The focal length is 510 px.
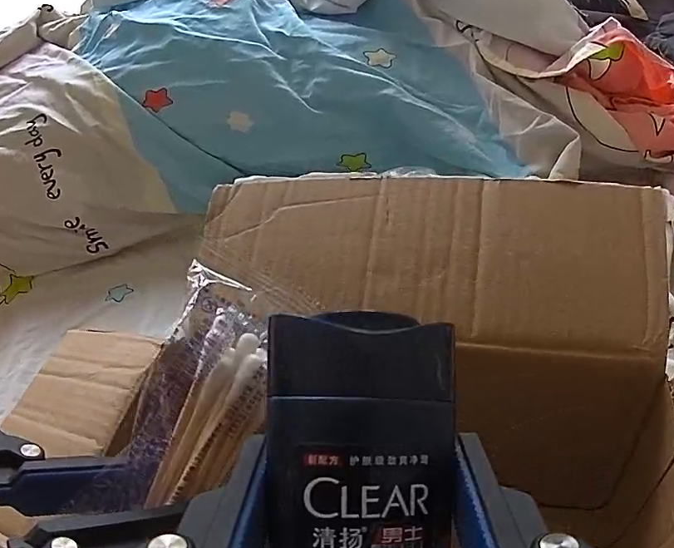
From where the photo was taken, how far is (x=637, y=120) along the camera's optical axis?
0.432 metres

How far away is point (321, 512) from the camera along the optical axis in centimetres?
9.4

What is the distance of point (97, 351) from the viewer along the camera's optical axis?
0.850ft

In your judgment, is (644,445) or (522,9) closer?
(644,445)

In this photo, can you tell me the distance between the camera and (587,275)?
195mm

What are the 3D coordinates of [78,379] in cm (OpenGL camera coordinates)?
(-14.0, -5.4, -24.5)

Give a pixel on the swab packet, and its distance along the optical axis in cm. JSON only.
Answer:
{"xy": [209, 401], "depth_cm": 14.1}

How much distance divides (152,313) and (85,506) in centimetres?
39.0

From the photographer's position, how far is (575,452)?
8.95 inches

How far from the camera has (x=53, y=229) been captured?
55.4cm

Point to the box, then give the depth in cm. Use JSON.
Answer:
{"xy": [567, 334], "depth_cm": 19.1}

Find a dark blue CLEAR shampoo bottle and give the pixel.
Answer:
(363, 501)

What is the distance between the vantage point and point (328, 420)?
0.099m

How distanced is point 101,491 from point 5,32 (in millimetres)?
787

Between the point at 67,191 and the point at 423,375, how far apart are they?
55.2 centimetres

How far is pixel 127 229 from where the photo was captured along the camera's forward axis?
0.566 meters

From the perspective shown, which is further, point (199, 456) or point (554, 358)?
point (554, 358)

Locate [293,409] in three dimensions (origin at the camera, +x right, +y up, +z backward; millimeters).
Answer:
(-9, -28, -102)

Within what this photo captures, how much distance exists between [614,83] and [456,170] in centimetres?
20.4
